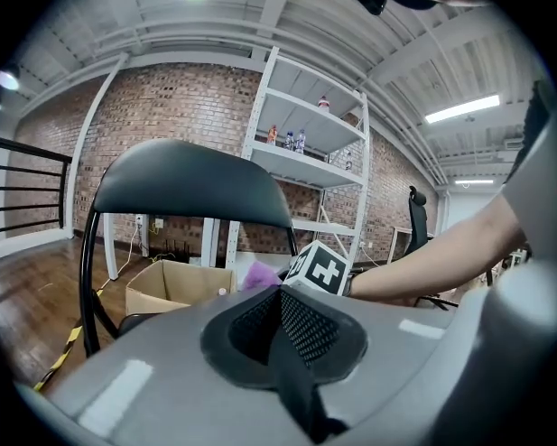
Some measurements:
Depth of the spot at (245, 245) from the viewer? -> 1.39 m
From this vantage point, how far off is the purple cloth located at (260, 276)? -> 0.27 m
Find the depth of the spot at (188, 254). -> 1.20 m
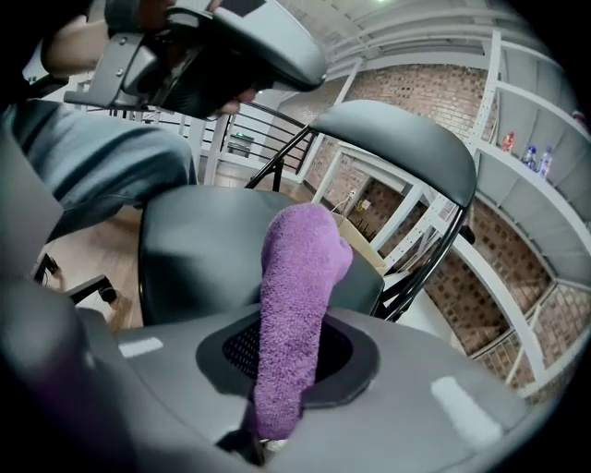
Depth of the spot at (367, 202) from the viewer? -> 1.41 m
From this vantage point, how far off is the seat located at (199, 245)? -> 0.15 m
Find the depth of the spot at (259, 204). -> 0.30 m
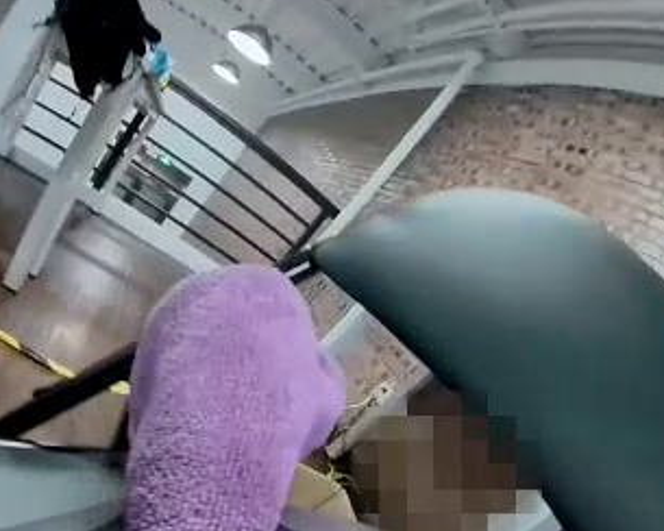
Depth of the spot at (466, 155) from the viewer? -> 2.14 m
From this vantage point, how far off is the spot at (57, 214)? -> 0.71 m
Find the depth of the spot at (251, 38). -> 3.02 m
